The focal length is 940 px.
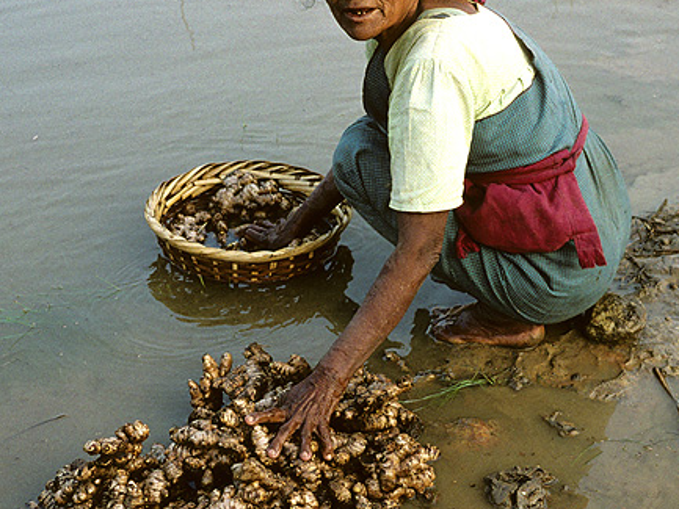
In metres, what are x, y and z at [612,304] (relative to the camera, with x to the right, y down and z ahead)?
(0.99, 0.18, 3.42)

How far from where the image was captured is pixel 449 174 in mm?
2627

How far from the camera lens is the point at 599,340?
3.43 m

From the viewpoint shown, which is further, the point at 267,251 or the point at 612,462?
the point at 267,251

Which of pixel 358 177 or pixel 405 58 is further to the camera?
pixel 358 177

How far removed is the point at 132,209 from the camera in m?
4.35

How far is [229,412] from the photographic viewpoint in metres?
2.73

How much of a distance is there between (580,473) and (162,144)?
9.12 ft

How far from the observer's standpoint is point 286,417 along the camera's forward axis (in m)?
2.75

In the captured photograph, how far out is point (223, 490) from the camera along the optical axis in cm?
266

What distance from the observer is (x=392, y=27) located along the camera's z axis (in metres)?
2.74

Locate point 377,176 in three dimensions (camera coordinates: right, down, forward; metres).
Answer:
(0.13, -0.27, 3.20)

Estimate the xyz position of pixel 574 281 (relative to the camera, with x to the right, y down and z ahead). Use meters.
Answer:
(0.79, 0.09, 3.15)

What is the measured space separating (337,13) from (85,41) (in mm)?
3486

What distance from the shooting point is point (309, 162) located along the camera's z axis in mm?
4694

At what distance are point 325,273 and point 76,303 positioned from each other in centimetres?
101

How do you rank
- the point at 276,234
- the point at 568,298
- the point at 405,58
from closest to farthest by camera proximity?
the point at 405,58 < the point at 568,298 < the point at 276,234

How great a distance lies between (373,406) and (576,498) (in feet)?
2.19

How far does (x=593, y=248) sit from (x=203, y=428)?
1.37m

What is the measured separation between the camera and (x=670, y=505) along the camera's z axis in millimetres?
2804

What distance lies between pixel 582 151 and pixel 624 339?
75 centimetres

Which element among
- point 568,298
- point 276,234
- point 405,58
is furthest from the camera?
point 276,234
